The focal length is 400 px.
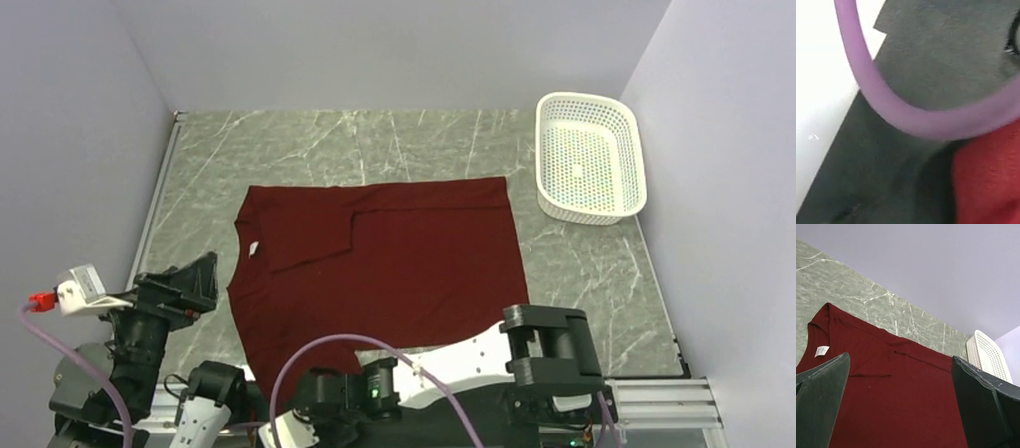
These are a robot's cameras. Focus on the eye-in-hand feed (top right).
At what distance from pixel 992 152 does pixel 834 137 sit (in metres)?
0.060

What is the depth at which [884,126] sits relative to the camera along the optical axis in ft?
0.498

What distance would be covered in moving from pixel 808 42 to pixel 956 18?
0.174 ft

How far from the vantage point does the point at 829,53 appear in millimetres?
151

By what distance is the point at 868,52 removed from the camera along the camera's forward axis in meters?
0.143

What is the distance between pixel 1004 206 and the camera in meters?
0.155

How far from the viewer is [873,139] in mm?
152

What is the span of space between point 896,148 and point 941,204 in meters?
0.029

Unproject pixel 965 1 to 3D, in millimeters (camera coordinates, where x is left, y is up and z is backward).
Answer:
(-21, 40, -149)

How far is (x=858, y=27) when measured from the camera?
0.144 meters

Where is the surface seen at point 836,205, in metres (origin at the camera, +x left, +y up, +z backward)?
(0.027, -0.036, -0.154)

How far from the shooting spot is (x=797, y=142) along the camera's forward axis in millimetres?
153

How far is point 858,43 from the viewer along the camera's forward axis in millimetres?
142

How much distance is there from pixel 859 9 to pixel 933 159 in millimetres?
60

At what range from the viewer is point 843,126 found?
0.496ft

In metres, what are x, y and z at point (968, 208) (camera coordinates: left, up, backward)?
(-0.023, -0.037, -0.151)

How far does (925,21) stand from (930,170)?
2.18 inches

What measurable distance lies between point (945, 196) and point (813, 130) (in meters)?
0.056
